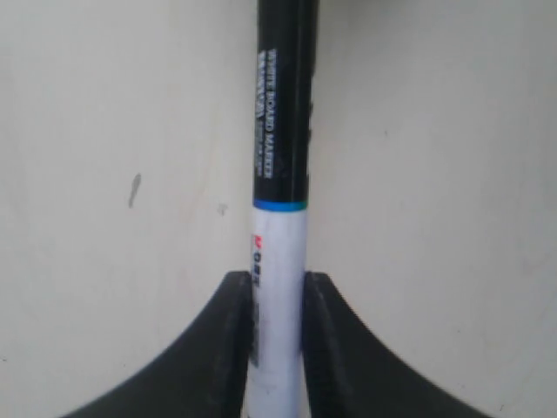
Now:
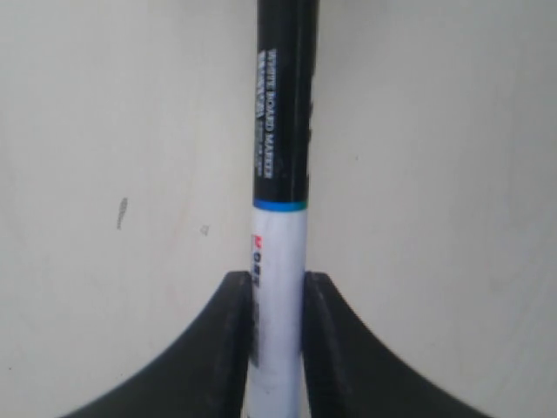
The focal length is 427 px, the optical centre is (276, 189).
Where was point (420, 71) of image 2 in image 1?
[453, 41]
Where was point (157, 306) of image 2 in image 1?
[168, 292]
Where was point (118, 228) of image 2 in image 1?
[130, 207]
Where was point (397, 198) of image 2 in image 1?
[424, 177]
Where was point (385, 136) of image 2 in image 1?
[414, 110]
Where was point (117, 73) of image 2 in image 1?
[135, 40]
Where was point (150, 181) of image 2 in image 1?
[166, 157]
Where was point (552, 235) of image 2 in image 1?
out of view
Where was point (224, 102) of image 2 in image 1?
[246, 72]
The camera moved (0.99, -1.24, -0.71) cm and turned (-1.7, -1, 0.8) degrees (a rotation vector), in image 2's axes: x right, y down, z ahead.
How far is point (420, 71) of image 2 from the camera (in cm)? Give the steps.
Same point in image 1: (453, 41)
Lens distortion: small
Without the rotation = (453, 41) rotated by (1.7, 1, -0.8) degrees = (462, 23)
Disparity in y = 23 − 71 = -48 px
Pixels from centre = 23 − 189 = -166 px
Depth = (focal length × move down − pixels from centre × move ahead) ÷ disparity = (427 × (-1.24) − (-166) × (-0.71)) ÷ (-48) = (-529.48 − 117.86) ÷ (-48) = -647.34 ÷ (-48) = 13.5 cm
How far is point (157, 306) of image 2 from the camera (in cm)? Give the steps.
Same point in image 1: (168, 292)
Lens distortion: small
Without the rotation = (168, 292) rotated by (1.7, 1, -0.8) degrees = (178, 280)
Disparity in y = 280 − 306 = -26 px
Pixels from centre = 280 − 189 = 91 px
Depth = (focal length × move down − pixels from centre × move ahead) ÷ disparity = (427 × (-1.24) − 91 × (-0.71)) ÷ (-26) = (-529.48 − (-64.61)) ÷ (-26) = -464.87 ÷ (-26) = 17.9 cm
